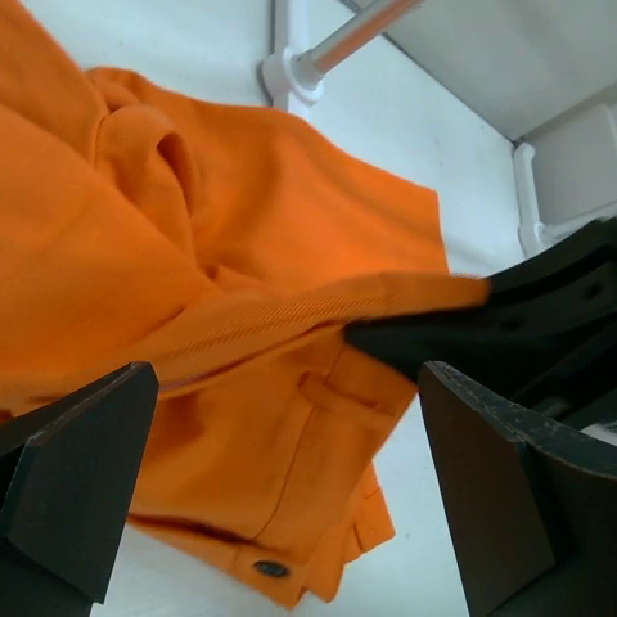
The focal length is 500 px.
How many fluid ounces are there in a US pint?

There are 16 US fluid ounces in a US pint.

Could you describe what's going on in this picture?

A crumpled orange garment lies on a white surface, with a dark button showing near its lower edge. Black gripper parts reach in from the sides, and one on the right is touching or holding the cloth. A metal rod in a white fitting is visible at the top.

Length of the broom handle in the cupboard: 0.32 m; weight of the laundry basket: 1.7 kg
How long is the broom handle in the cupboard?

0.32 m

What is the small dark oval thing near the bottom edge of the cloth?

It looks like a dark button fastened to the fabric.

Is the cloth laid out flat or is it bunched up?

Bunched up and folded

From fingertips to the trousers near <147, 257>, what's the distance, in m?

The gap is 0.138 meters.

